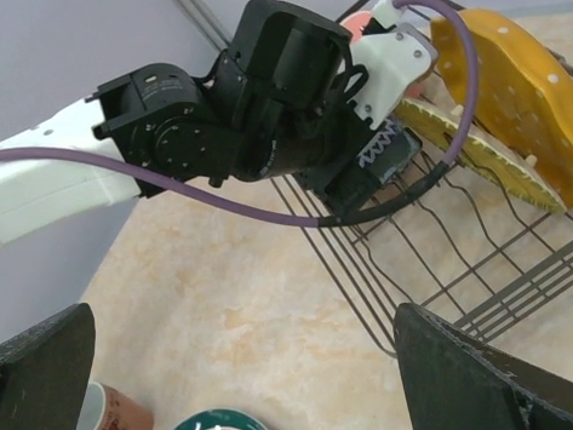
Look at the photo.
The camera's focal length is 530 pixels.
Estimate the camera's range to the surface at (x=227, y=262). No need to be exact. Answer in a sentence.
I'd say 27 inches.
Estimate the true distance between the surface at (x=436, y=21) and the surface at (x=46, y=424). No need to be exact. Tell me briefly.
approx 17 inches
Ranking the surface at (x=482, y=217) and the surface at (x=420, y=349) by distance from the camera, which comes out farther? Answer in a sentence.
It would be the surface at (x=482, y=217).
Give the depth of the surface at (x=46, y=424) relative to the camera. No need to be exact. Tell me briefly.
Depth: 4 inches.
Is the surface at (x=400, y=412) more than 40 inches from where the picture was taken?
no
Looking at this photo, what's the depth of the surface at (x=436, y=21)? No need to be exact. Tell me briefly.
Close to 17 inches.
